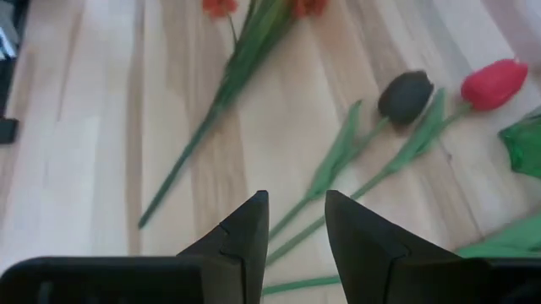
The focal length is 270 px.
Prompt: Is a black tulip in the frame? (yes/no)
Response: Yes.

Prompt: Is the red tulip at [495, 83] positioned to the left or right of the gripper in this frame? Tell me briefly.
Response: Right, judging by the image.

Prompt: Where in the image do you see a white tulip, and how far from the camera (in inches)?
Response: This photo doesn't show any white tulip.

